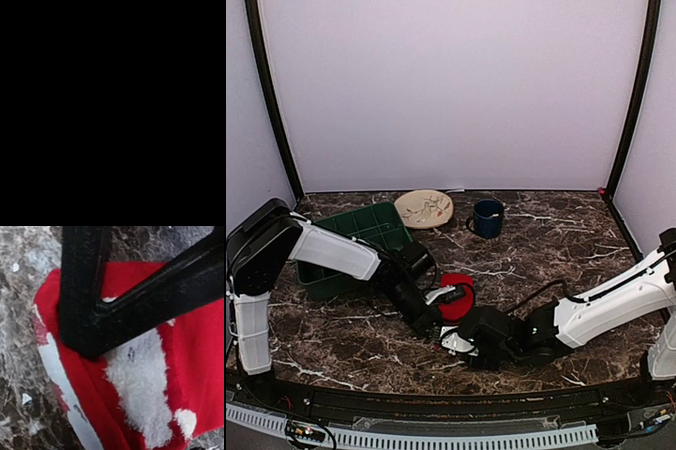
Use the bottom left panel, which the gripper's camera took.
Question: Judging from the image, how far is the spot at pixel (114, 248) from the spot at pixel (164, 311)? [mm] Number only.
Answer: 50

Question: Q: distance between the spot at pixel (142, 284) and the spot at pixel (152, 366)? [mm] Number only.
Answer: 42

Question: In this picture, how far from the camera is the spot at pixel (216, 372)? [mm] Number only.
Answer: 134

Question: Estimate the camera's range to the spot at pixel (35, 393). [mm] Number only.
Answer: 102

